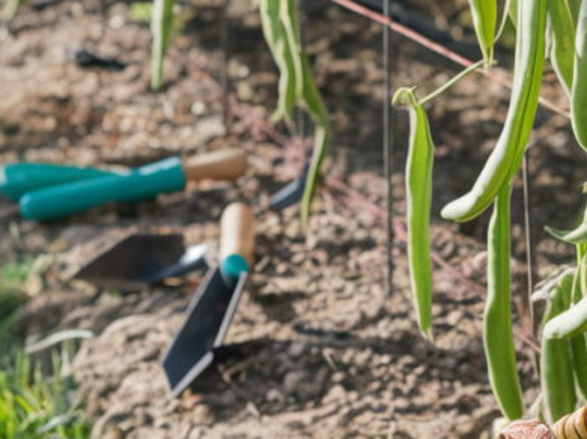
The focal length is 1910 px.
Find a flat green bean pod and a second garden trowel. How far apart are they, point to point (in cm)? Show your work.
Flat green bean pod: pixel (524, 54), depth ≈ 96.2 cm
Second garden trowel: pixel (214, 301), depth ≈ 148.1 cm
Offset in the image plane ≈ 28.1 cm
Depth offset = 148.1 - 96.2 = 51.9 cm
Straight-line distance = √(offset in the image plane² + depth offset²) = √(28.1² + 51.9²) = 59.0 cm
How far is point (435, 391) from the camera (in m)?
1.391
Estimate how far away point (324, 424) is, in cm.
134.4
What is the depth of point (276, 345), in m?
1.468
